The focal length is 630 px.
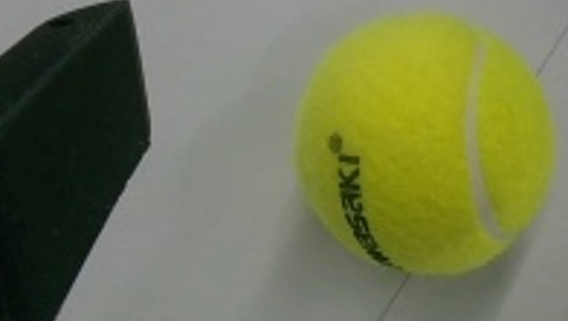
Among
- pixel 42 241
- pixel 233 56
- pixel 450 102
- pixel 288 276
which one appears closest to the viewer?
pixel 42 241

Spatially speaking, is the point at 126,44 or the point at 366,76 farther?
the point at 366,76

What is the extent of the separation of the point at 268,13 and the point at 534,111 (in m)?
0.105

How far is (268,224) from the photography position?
0.188 metres

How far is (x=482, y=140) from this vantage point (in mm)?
131

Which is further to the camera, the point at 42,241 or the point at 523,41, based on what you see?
the point at 523,41

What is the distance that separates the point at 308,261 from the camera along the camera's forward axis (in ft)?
0.604

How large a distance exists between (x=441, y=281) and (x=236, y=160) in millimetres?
70

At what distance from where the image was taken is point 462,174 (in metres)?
0.131

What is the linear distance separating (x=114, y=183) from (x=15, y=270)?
0.070 ft

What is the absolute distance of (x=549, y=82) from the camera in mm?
205

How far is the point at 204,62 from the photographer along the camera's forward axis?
0.679 ft

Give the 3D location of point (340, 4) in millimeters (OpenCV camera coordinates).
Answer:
(20, -55, 216)

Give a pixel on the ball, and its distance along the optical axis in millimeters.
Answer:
(427, 143), 131 millimeters

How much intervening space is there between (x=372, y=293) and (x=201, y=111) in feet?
0.249

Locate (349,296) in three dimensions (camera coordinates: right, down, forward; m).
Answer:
(0.019, 0.038, 0.181)

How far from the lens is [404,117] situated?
5.19 inches

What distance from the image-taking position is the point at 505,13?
215 millimetres
